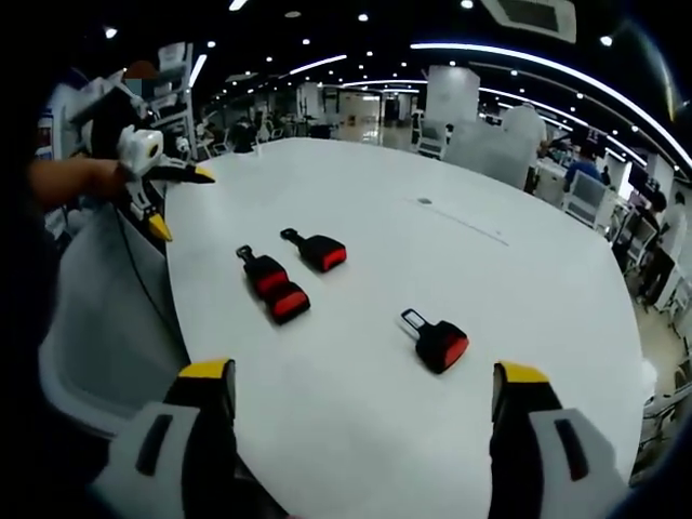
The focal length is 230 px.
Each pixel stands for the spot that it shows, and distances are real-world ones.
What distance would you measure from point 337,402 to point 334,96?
6.78 metres

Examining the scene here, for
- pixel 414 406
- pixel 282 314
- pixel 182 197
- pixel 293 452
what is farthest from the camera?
pixel 182 197

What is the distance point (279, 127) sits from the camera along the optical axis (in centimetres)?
488.2

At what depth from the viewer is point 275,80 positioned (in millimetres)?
4794

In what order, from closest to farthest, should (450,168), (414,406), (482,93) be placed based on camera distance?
(414,406) → (450,168) → (482,93)

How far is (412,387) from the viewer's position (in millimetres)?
207

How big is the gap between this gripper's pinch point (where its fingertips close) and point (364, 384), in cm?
10.7

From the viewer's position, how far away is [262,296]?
0.29m

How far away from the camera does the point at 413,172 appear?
2.712 ft

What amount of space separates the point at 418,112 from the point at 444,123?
2614mm

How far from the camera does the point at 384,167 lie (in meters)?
0.87

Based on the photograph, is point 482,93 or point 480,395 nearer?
point 480,395

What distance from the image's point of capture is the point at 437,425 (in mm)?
171

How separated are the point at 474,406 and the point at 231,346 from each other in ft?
0.94

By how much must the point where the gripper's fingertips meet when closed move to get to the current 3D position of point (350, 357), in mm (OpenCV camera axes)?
(-6, 41, 112)

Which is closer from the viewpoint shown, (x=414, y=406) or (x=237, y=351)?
(x=414, y=406)

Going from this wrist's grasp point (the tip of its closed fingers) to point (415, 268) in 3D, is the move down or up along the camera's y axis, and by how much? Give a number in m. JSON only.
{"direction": "up", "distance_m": 0.054}

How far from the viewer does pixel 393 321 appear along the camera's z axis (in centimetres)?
27.7

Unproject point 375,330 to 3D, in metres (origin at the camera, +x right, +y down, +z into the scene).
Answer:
(0.028, 0.081, 0.267)

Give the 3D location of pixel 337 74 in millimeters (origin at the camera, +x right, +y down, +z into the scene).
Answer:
(-450, -5689, 5104)

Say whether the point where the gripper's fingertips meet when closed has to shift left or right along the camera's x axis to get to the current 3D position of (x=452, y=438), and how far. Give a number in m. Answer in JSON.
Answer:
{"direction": "right", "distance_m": 0.092}

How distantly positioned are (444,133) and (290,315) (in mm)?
3284

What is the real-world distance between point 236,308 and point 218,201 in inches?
18.67

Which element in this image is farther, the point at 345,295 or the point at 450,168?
the point at 450,168

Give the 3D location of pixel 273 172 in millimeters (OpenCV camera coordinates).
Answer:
(-316, -361, 816)

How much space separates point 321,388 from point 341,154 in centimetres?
111.4

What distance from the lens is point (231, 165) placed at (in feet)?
3.31
